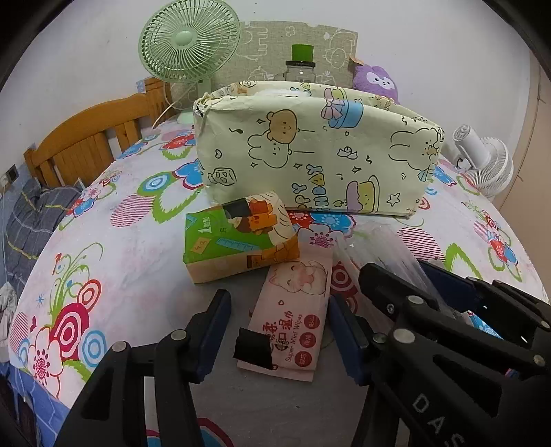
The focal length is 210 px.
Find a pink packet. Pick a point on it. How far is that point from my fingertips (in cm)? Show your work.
Where the fingertips would meet: pixel (277, 295), depth ≈ 13.1 cm
Pink packet: pixel (289, 312), depth ≈ 11.1 cm
Forward = object depth - fingertip depth = 11.1 - 13.1 = -2.0 cm
Right of the fingertips ≈ 0.7 cm
Down from the fingertips ≈ 0.5 cm
Straight-line distance = √(forward² + right² + down²) = √((-2.0)² + 0.7² + 0.5²) = 2.2 cm
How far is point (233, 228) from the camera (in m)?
0.133
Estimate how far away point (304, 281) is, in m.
0.125
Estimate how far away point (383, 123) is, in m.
0.116
